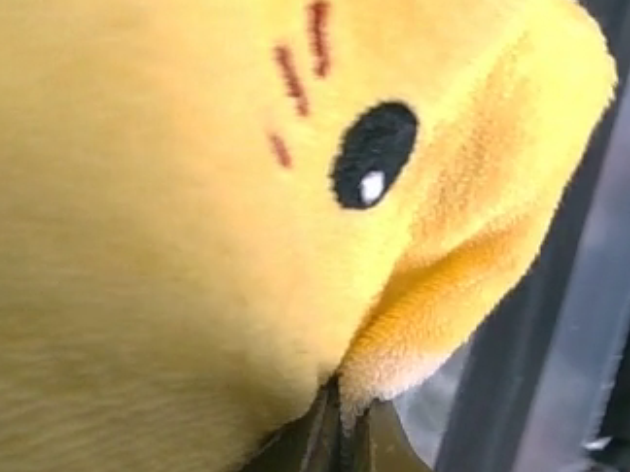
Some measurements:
Operator: Does the spot at [455, 16] appear deeper in the image than the spot at [489, 290]?
Robot: No.
Operator: Does the spot at [586, 414] appear deeper in the image than the spot at [455, 51]?
Robot: Yes.
Operator: Does the spot at [360, 391] appear deeper in the image than the spot at [181, 26]?
Robot: Yes.
Operator: Tell me the distance from the camera to the spot at [378, 272].
Robot: 5.1 in.
Operator: Find the real distance, not the image one, between the spot at [181, 26] and the spot at [489, 290].
Robot: 3.2 in.
